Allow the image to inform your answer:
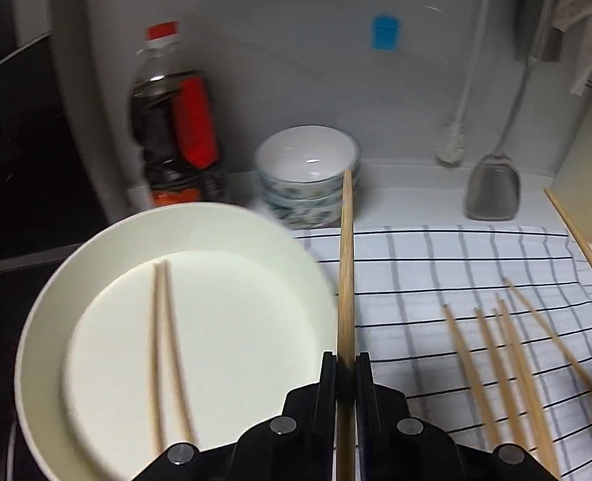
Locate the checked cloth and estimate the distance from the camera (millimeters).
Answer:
(452,264), 358 millimeters

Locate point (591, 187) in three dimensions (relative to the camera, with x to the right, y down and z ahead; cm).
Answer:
(48.0, -10.9, 37.8)

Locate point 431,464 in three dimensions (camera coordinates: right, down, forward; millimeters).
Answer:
(29, 50, 57)

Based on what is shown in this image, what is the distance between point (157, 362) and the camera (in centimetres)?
26.4

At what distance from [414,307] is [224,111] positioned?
1.092 ft

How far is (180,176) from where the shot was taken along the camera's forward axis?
13.28 inches

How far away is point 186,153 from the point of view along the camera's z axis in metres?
0.33

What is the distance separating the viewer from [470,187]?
0.40 m

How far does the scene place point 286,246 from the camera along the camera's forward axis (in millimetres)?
296

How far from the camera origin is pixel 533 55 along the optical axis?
10.90 inches

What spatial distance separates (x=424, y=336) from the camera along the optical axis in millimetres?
300

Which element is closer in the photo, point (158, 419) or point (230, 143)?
point (158, 419)

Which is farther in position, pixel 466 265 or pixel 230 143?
pixel 230 143

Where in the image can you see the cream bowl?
(51,296)

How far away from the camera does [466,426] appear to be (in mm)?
228

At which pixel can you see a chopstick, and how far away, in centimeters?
(346, 264), 15.2 centimeters

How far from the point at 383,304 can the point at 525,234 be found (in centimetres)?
23.5

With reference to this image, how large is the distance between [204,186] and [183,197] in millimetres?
26

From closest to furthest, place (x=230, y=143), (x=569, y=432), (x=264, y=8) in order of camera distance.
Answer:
(x=569, y=432) < (x=264, y=8) < (x=230, y=143)

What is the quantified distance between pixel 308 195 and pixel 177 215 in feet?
0.46
